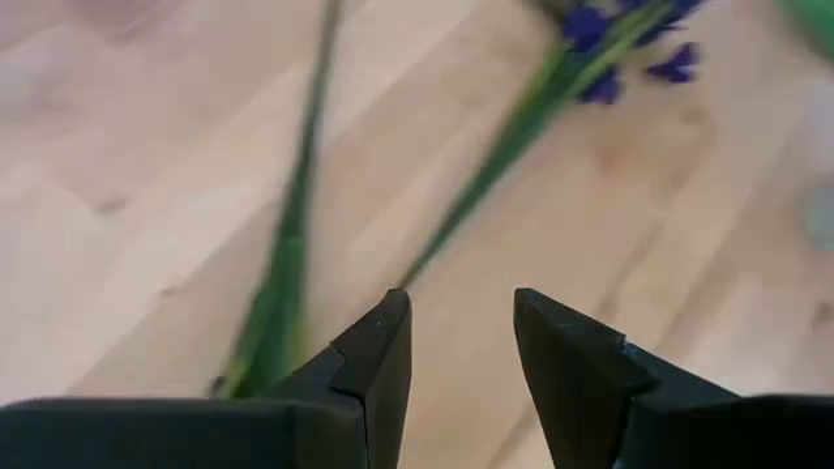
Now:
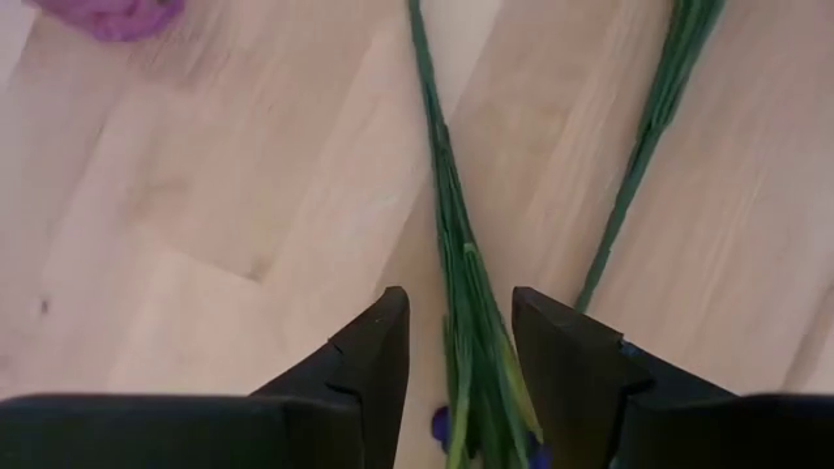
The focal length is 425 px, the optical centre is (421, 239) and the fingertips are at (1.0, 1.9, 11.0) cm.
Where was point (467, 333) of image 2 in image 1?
[263, 316]
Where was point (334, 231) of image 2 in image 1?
[194, 198]
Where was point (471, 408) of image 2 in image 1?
[246, 378]
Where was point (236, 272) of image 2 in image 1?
[88, 202]
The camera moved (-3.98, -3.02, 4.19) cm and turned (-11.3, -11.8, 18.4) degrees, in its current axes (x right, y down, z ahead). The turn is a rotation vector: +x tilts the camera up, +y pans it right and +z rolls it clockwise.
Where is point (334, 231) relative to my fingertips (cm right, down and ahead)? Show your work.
Same point in image 1: (194, 198)
Lens distortion: small
Corrected for the turn = (194, 198) rotated by (11.3, 11.8, -18.4) degrees = (278, 176)
Disparity in x = 278 - 334 = -56 px
Pixels from centre = 278 - 421 = -143 px
Depth = (focal length * move right - pixels from centre * move ahead) / disparity = (425 * (-3.98) - (-143) * 4.19) / (-56) = (-1691.5 - (-599.17)) / (-56) = -1092.33 / (-56) = 19.5 cm
Right of the camera = (x - centre x) * depth / focal length = (334 - 421) * 19.5 / 425 = -4.0 cm
Down from the camera = (y - centre y) * depth / focal length = (231 - 239) * 19.5 / 425 = -0.4 cm
From the fingertips = (right, down, depth) - fingertips = (-4.0, -0.4, 19.5) - (1.0, 1.9, 11.0) = (-5.0, -2.3, 8.5) cm
Between the fingers? no
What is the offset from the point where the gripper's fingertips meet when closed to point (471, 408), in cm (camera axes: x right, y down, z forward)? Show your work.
Same point in image 1: (246, 378)
Lens distortion: small
Corrected for the turn = (246, 378) rotated by (11.3, 11.8, -18.4) degrees = (381, 316)
Disparity in y = 316 - 408 = -92 px
Pixels from centre = 316 - 239 = 77 px
Depth = (focal length * move down - pixels from centre * move ahead) / disparity = (425 * (-3.02) - 77 * 4.19) / (-92) = (-1283.5 - 322.63) / (-92) = -1606.13 / (-92) = 17.5 cm
Right of the camera = (x - centre x) * depth / focal length = (471 - 421) * 17.5 / 425 = 2.1 cm
Down from the camera = (y - centre y) * depth / focal length = (408 - 239) * 17.5 / 425 = 7.0 cm
From the fingertips = (right, down, depth) - fingertips = (2.1, 7.0, 17.5) - (1.0, 1.9, 11.0) = (1.1, 5.1, 6.5) cm
Between the fingers? no
